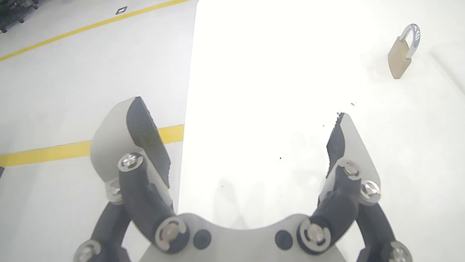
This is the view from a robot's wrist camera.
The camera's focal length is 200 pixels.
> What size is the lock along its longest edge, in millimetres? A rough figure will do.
65 mm.
